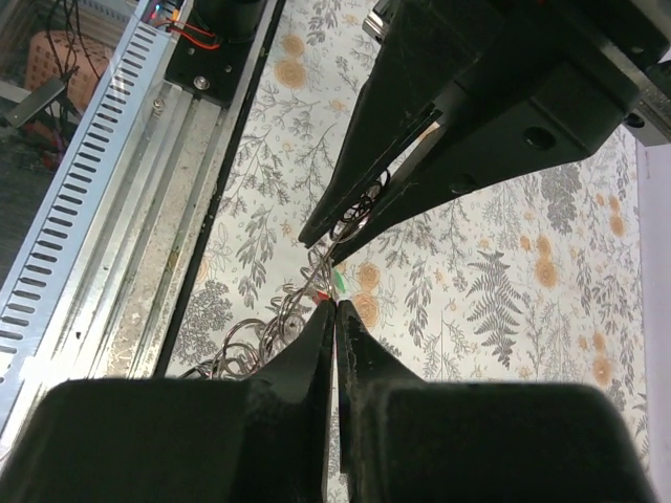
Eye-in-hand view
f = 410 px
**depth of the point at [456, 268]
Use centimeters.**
The point at [456, 268] sits about 52.7cm away.

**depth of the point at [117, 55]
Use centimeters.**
The point at [117, 55] sits about 40.0cm away.

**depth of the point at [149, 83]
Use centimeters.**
The point at [149, 83] sits about 40.7cm away.

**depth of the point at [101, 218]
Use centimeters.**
The point at [101, 218] sits about 36.4cm away.

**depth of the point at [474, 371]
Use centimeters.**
The point at [474, 371] sits about 50.5cm away.

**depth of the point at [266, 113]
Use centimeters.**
The point at [266, 113] sits about 45.8cm away.

